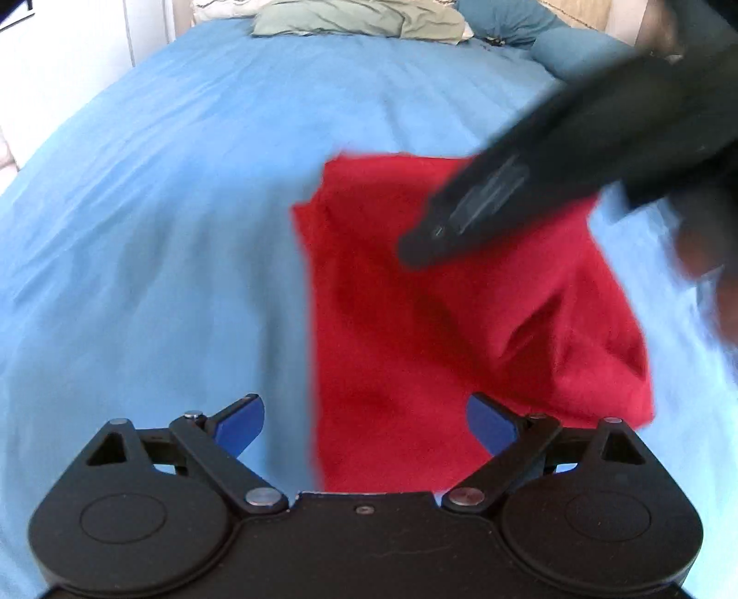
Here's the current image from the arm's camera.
what is distance of pixel [294, 329] to the camera
(in centimetres)
~19.1 cm

what is distance of pixel [453, 380] to the camera
(in centimetres)
~17.9 cm

what is distance of pixel [386, 356] to the camera
(in centimetres)
~18.5 cm

what is distance of the blue bedspread at pixel [161, 207] to the camera
(in centimetres)
~23.9 cm

what is distance of the red knit sweater at pixel [415, 331] to the camera
(in centimetres)
~19.4 cm

what is distance of pixel [502, 416] to the camera
(in centimetres)
~10.4 cm

Does pixel [511, 47] or pixel [210, 105] sit farther from the camera?
Pixel [511, 47]

